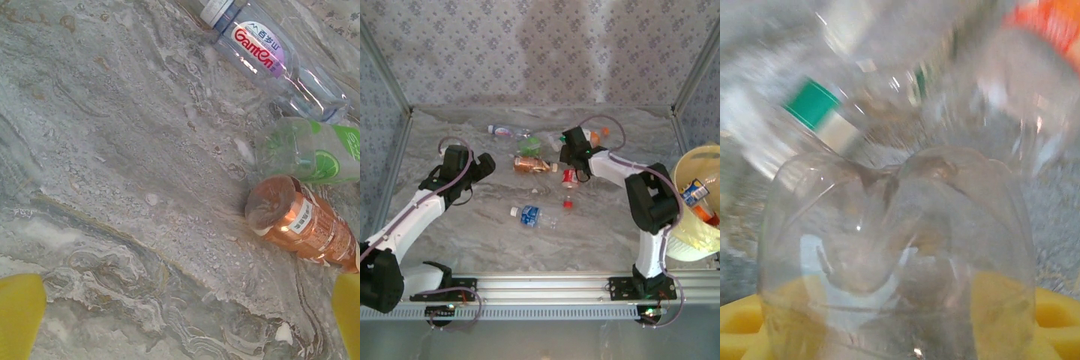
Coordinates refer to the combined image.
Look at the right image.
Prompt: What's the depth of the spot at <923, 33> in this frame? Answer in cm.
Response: 18.6 cm

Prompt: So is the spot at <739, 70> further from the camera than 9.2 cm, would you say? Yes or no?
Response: yes

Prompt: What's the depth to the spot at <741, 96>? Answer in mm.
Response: 147 mm

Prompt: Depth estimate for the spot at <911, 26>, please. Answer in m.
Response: 0.189 m

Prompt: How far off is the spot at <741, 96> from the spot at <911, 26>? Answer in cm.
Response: 11.3 cm

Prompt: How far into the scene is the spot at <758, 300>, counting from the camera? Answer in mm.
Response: 74 mm

